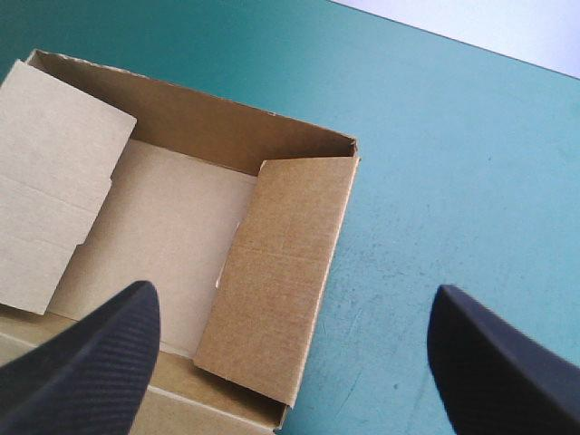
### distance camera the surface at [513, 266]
around 429 millimeters

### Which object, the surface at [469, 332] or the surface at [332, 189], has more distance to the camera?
the surface at [332, 189]

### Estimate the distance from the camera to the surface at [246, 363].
around 314 millimeters

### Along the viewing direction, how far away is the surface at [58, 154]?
around 364 millimeters

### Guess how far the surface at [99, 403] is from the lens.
around 89 millimeters

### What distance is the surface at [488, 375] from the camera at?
around 90 millimeters

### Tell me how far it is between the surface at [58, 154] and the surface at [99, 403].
around 322 millimeters

